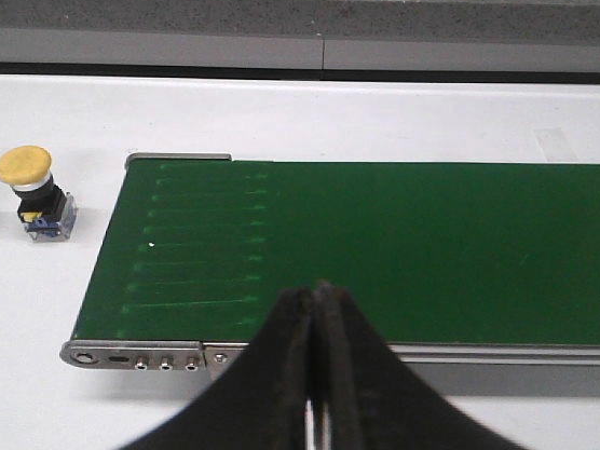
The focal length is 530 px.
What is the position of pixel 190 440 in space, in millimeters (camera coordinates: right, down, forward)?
(-13, 26, 65)

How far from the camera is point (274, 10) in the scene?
513 mm

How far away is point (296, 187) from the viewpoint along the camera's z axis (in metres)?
0.387

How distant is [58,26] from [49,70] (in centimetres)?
6.3

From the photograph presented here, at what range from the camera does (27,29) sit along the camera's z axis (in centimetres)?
54.4

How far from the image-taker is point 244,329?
31.5 centimetres

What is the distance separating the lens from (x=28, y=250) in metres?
0.435

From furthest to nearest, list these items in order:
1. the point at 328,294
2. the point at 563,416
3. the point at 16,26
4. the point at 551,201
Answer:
the point at 16,26 > the point at 551,201 > the point at 563,416 > the point at 328,294

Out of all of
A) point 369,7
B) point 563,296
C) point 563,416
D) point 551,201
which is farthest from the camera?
point 369,7

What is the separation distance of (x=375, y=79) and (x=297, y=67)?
0.087 metres

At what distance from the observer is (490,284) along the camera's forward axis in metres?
0.333

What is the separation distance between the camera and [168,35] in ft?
1.781

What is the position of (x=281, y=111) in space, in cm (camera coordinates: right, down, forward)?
(-2.0, -11.8, 54.7)

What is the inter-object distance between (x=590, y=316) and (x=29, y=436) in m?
0.353

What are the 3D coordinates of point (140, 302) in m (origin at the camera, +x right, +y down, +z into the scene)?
(-0.096, 0.047, 0.327)

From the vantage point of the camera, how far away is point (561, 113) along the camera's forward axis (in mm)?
549

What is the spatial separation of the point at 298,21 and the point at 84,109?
235 mm

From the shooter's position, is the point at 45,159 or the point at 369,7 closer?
the point at 45,159

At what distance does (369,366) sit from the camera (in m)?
0.083

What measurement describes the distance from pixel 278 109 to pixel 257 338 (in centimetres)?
47.8

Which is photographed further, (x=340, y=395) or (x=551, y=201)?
(x=551, y=201)

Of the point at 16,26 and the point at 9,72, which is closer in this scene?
the point at 16,26

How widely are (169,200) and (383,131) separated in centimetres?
24.5
